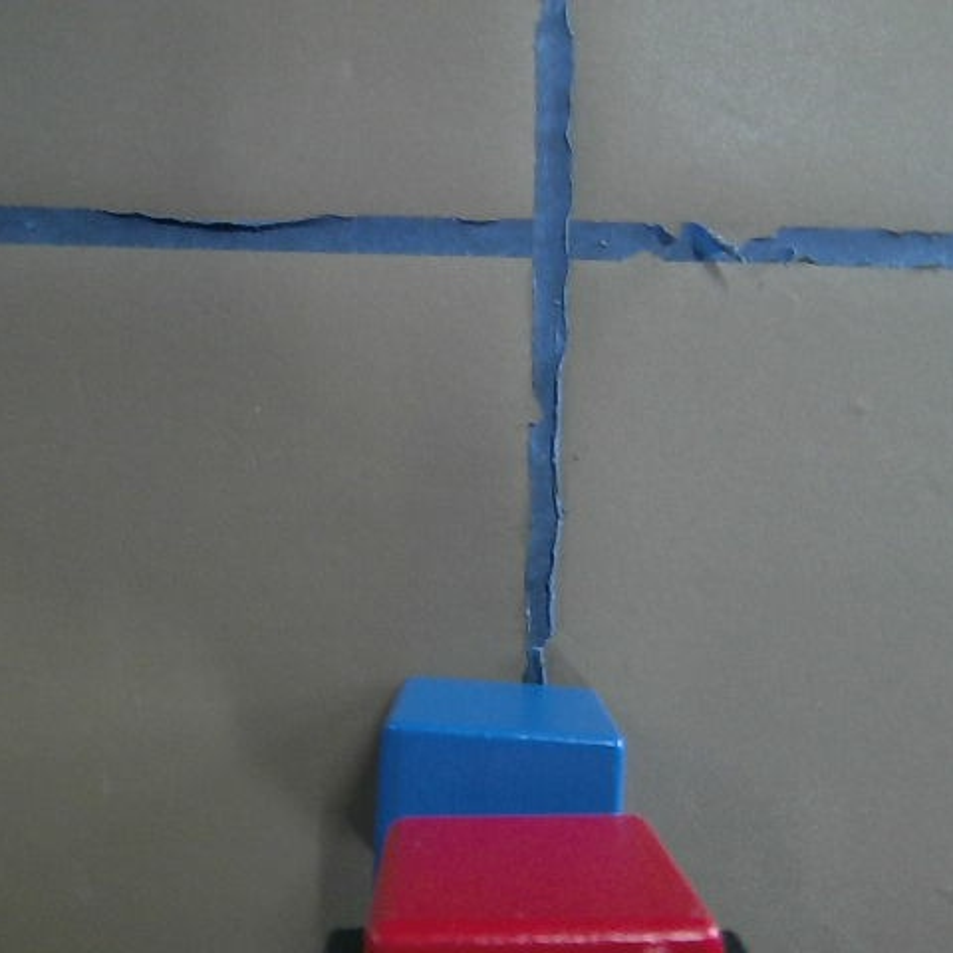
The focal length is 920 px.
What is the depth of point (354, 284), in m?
0.24
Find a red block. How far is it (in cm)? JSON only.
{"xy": [543, 882], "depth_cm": 14.6}
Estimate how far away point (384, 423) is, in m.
0.24
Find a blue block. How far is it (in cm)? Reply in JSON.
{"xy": [503, 745], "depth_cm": 18.4}
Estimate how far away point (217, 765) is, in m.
0.23
